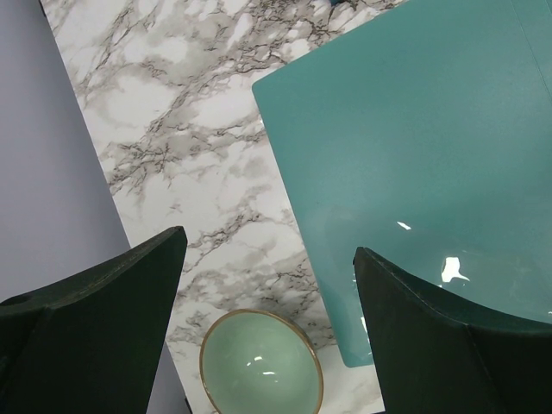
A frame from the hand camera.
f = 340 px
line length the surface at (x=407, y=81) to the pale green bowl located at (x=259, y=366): 31.0 cm
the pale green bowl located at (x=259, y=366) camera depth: 34.4 cm
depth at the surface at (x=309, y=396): 30.0 cm
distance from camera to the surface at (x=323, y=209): 33.5 cm
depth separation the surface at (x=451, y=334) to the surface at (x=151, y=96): 34.1 cm
